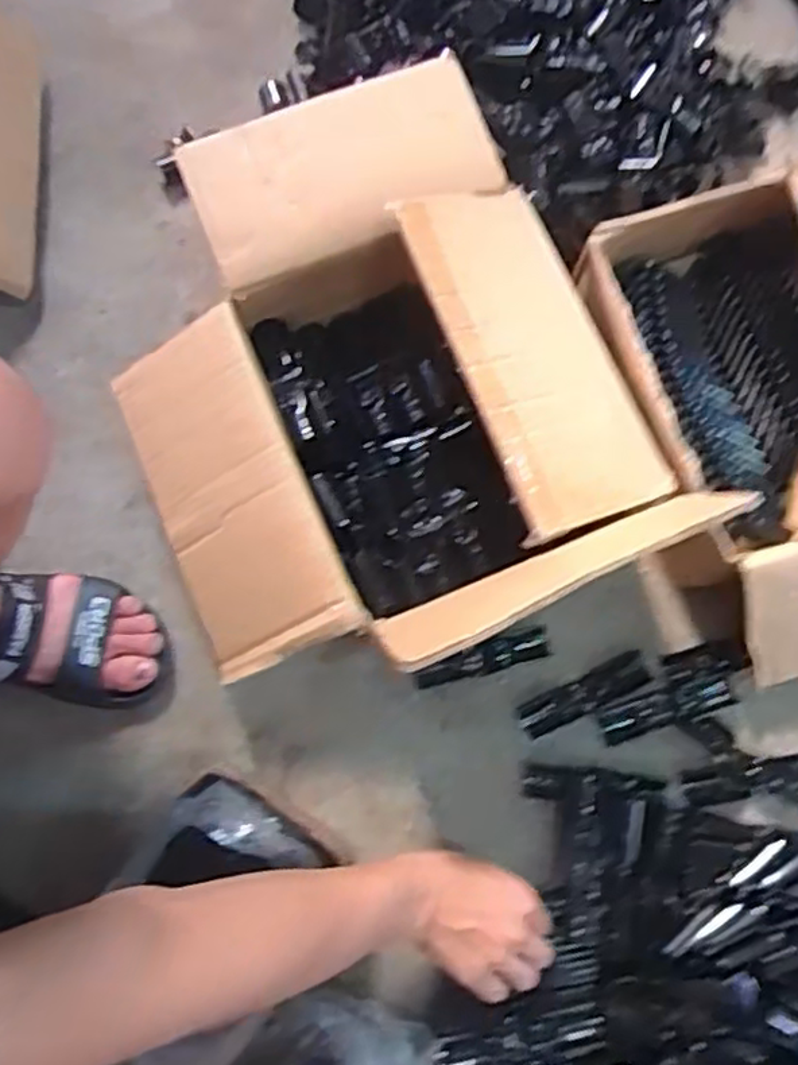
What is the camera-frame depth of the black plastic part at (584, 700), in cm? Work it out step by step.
Edges: (520, 726), (646, 663)
Actual size across the view ≈ 13.1 cm
Size in the image = √((646 − 520)² + (726 − 663)²) = 141 px
Focal length ≈ 840 px
Distance from the camera = focal length × actual size ÷ size in the image = 840 × 13.1 ÷ 141 = 78.0 cm
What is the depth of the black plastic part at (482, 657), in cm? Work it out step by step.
Edges: (413, 679), (547, 636)
Actual size across the view ≈ 13.0 cm
Size in the image = √((547 − 413)² + (679 − 636)²) = 141 px
Distance from the camera = focal length × actual size ÷ size in the image = 840 × 13.0 ÷ 141 = 77.4 cm
